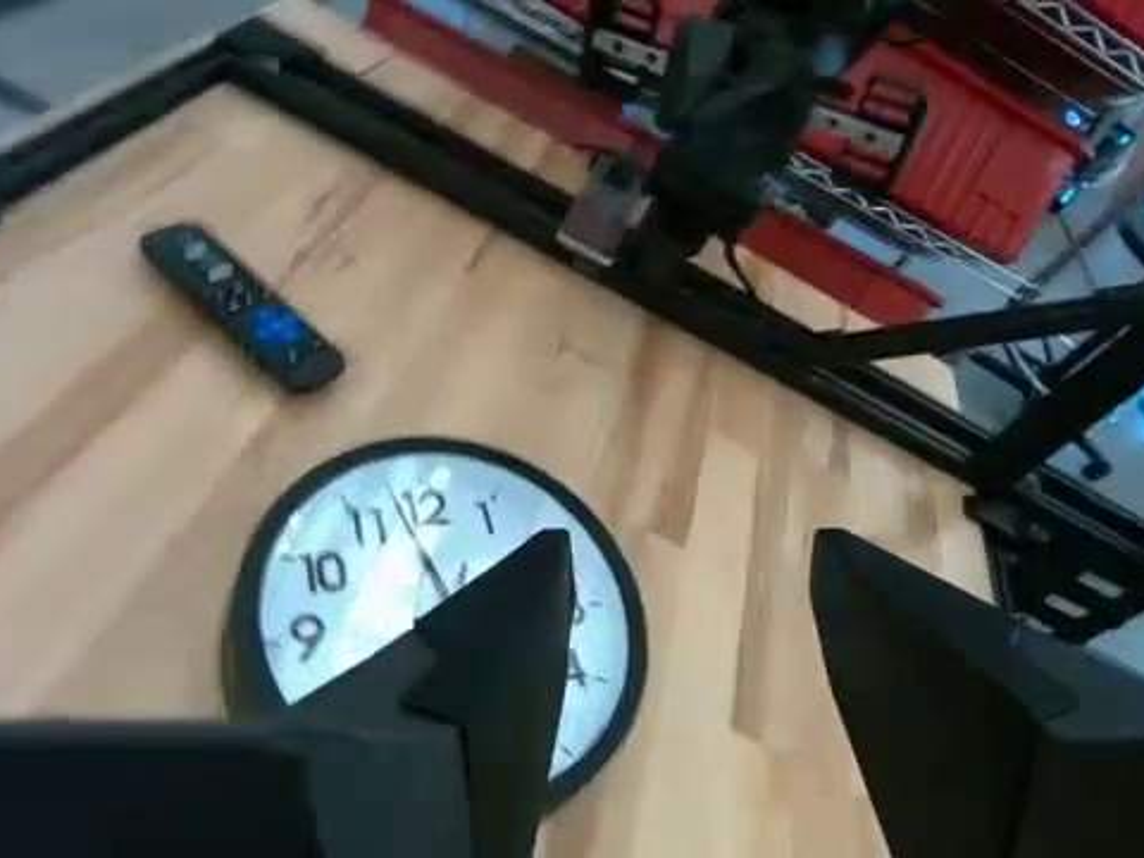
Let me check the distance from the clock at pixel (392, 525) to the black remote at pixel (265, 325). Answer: about 14.4 centimeters
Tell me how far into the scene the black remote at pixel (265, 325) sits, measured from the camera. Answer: about 45.5 centimeters
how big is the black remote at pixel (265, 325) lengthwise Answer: about 13.9 centimeters
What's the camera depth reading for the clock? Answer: about 43.0 centimeters
